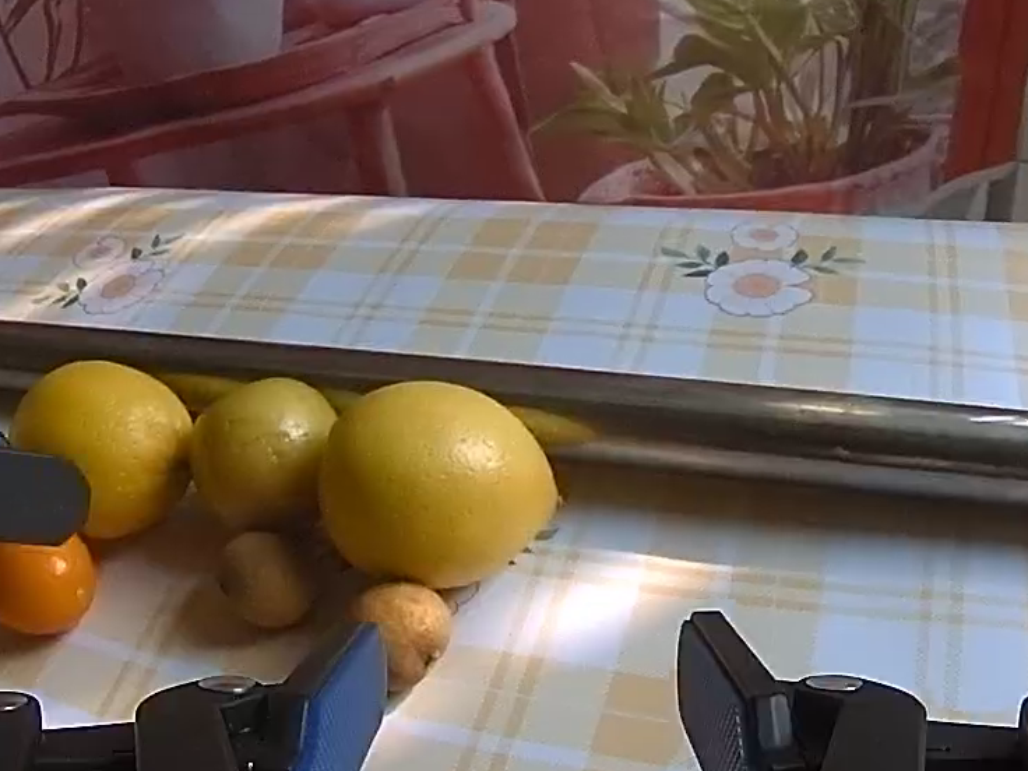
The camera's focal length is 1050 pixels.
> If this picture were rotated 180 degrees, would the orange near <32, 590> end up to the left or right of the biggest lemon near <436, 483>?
right
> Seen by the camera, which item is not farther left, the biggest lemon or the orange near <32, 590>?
the biggest lemon
